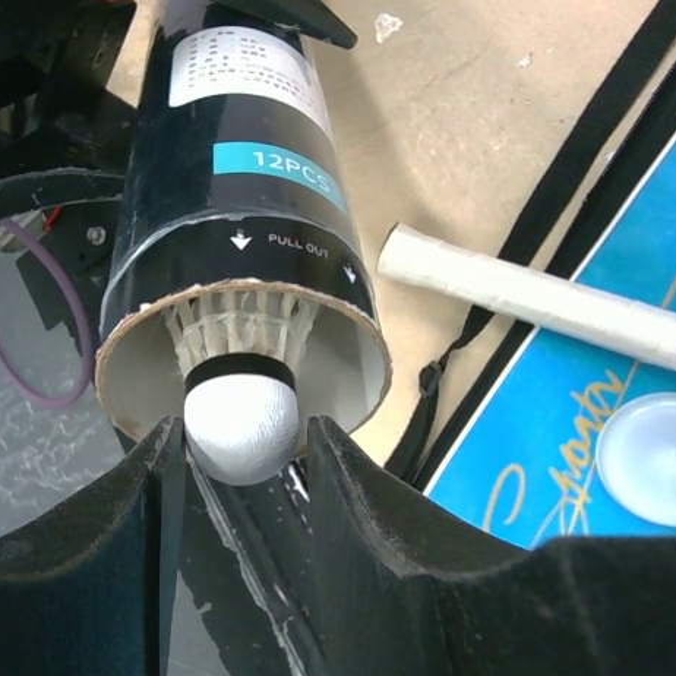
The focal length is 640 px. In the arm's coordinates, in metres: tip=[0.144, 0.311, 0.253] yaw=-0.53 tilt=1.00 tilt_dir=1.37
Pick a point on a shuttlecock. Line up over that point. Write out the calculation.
Shuttlecock: pixel (242, 419)
Going straight down, the gripper lands at: (246, 426)
Error right in the picture ≈ 0.007 m
Error up in the picture ≈ 0.003 m
Picture right, in the arm's axes = (cos(yaw), sin(yaw)) = (cos(-0.53), sin(-0.53)) = (0.863, -0.506)
Picture up, in the arm's axes = (-sin(yaw), cos(yaw)) = (0.506, 0.863)
Move = error right × picture right + error up × picture up = 0.007 × (0.863, -0.506) + 0.003 × (0.506, 0.863) = (0.008, -0.001) m
Target = tip + move = (0.144, 0.311) + (0.008, -0.001) = (0.152, 0.310) m
Length of the move = √(0.008² + (-0.001)²) = 0.008 m
Lined up to begin with (within 0.02 m)? 0.008 < 0.02, so yes
